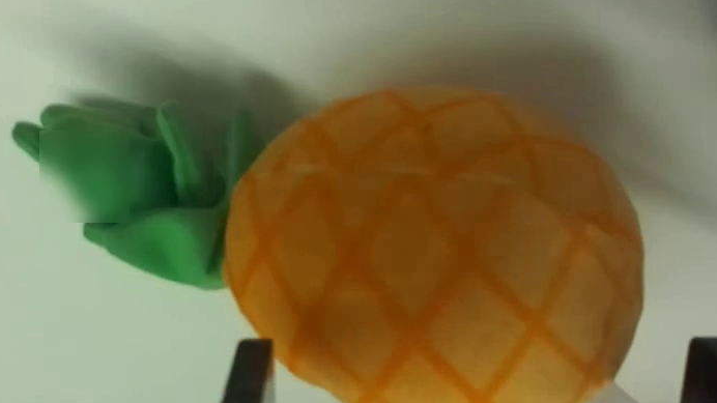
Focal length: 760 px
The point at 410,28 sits 8.0 inches from the camera.
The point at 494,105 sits 6.6 inches from the camera.
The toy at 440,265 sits 5.7 inches from the camera.
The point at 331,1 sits 8.1 inches from the camera.
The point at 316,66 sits 8.5 inches from the camera.
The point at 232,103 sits 9.0 inches from the camera.
